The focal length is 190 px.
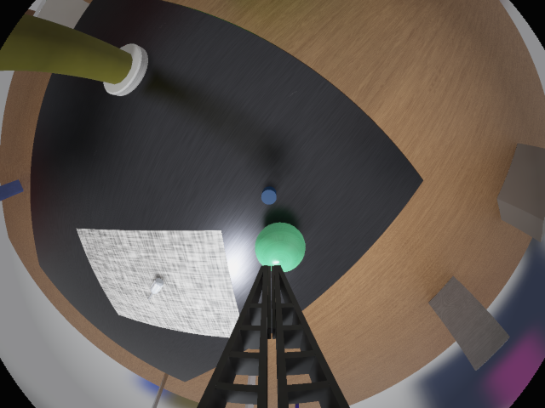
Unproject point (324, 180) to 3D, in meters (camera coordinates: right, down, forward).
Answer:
(0.070, -0.032, 0.259)

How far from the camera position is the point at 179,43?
0.642 ft

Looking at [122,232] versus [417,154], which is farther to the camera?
[417,154]

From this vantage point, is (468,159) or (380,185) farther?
(468,159)

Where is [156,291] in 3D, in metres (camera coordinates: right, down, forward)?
(-0.230, 0.175, 0.311)

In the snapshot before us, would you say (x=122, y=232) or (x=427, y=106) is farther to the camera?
(x=427, y=106)

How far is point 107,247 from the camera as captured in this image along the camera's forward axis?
0.305 metres

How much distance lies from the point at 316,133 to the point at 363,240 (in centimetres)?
18.3

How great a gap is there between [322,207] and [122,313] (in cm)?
59.6

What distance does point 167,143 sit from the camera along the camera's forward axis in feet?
0.801

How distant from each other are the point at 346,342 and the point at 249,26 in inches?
96.92

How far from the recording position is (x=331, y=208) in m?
0.271

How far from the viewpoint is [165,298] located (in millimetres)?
338

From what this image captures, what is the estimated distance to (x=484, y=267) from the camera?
119.7cm

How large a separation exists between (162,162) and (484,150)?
1.968 meters

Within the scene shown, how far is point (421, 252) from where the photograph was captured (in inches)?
43.15

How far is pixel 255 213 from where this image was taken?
0.275m
